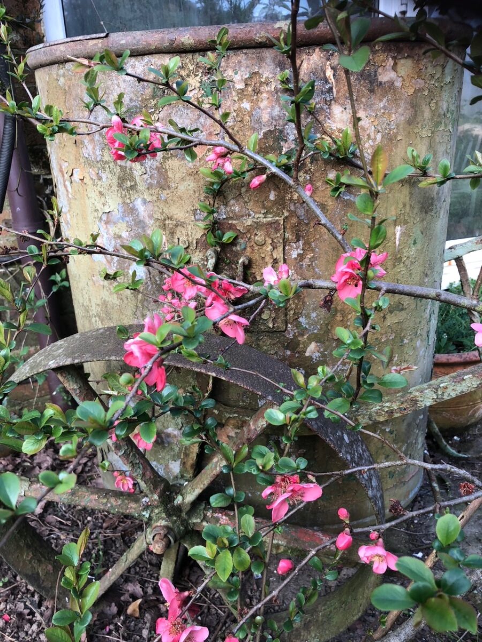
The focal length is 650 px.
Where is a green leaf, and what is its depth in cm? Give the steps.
Position in the image: (391, 597)
Edges: (371, 595), (415, 603)
Span in pixels = √((415 - 371)² + (603 - 595)²) = 45 px
Real span ≈ 3.0 cm
Distance from the camera = focal length × real span / span in pixels = 650 × 3.0 / 45 = 43.3 cm
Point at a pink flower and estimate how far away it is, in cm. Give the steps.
Position in the image: (147, 353)
Edges: (145, 317), (158, 391)
Span in pixels = √((158 - 145)² + (391 - 317)²) = 75 px
Real span ≈ 6.2 cm
Distance from the camera = focal length × real span / span in pixels = 650 × 6.2 / 75 = 53.7 cm
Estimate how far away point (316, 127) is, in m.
0.76
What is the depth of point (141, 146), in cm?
69.2
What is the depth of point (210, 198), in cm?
77.8
